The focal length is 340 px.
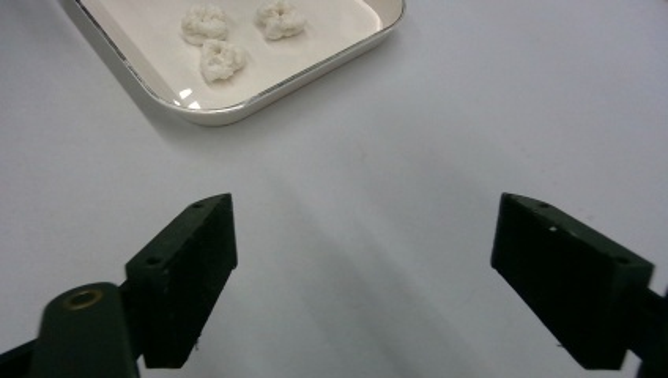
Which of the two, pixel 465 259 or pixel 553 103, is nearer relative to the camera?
pixel 465 259

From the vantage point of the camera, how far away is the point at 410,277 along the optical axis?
141 millimetres

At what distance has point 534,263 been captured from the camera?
3.12 inches

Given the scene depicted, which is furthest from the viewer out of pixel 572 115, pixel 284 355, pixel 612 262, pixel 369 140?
pixel 572 115

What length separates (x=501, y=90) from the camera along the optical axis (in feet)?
0.657

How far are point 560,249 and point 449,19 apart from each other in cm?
19.6

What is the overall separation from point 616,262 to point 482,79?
6.55 inches

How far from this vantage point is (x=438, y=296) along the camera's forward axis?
139 millimetres

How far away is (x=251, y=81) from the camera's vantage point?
0.171m

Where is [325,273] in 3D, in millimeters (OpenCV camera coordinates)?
(-3, 34, 137)

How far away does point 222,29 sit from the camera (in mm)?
173

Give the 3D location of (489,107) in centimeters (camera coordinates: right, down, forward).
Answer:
(8.8, -4.6, 19.2)

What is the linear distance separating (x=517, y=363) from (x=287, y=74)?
0.165 m

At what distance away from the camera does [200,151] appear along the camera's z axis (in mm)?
152

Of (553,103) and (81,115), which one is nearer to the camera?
(81,115)

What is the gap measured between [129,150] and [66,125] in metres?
0.030

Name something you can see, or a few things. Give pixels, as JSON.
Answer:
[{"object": "tray", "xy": [260, 84]}]

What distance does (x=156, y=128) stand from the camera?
15.4 centimetres
